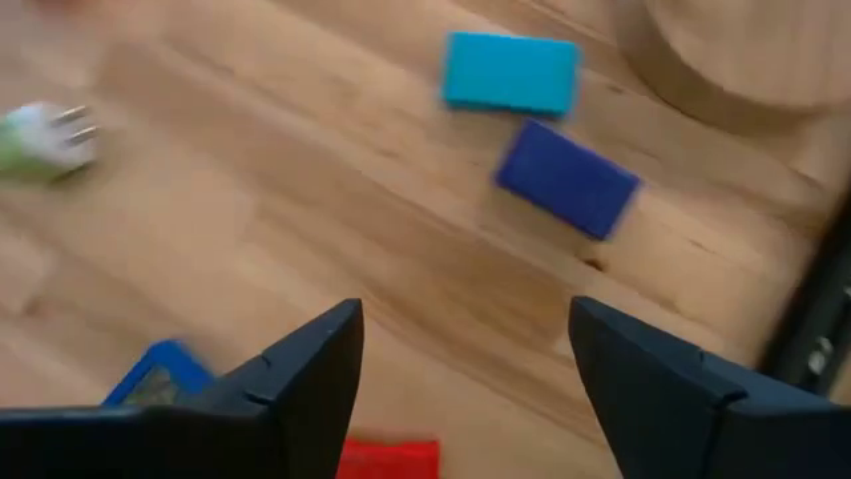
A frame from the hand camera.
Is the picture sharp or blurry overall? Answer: Somewhat blurry
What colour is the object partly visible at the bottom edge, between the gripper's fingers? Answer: The object at the bottom edge is red.
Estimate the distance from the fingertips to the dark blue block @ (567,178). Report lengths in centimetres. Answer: 11.7 cm
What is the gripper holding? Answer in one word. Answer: Nothing
